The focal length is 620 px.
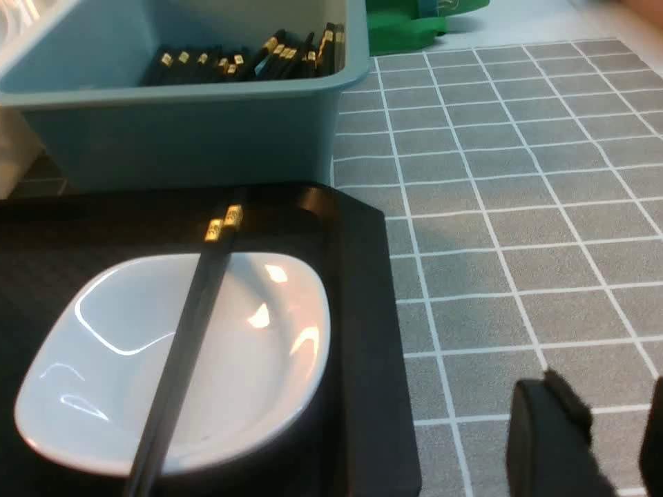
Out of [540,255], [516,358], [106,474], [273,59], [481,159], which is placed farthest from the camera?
[273,59]

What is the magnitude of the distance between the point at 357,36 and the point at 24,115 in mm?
197

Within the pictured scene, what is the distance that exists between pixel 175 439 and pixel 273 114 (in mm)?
190

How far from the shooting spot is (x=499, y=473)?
241 mm

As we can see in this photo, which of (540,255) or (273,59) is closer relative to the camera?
(540,255)

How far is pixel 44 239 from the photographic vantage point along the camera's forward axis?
386mm

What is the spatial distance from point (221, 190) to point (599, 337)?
0.242 metres

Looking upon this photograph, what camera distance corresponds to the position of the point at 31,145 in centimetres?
45.0

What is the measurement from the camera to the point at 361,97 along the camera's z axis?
1.699 feet

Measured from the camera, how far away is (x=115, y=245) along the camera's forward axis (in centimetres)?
37.6

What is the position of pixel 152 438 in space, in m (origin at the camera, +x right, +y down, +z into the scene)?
(-0.066, 0.070, 0.234)

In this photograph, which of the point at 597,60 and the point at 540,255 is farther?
the point at 597,60

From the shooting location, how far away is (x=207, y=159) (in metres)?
0.393

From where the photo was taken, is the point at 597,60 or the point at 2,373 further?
the point at 597,60

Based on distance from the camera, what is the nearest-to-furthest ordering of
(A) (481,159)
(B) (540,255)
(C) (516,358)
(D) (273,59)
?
1. (C) (516,358)
2. (B) (540,255)
3. (A) (481,159)
4. (D) (273,59)

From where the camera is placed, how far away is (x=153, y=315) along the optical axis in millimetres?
315

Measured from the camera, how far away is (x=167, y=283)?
0.320m

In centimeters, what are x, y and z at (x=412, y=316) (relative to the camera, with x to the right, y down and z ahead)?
(4.1, 3.4, 31.4)

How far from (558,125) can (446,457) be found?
0.300 meters

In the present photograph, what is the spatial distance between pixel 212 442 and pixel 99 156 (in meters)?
0.216

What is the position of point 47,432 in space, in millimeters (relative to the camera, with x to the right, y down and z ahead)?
(-109, 71, 249)

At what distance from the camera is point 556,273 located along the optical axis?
331mm

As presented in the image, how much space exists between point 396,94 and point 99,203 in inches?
9.87
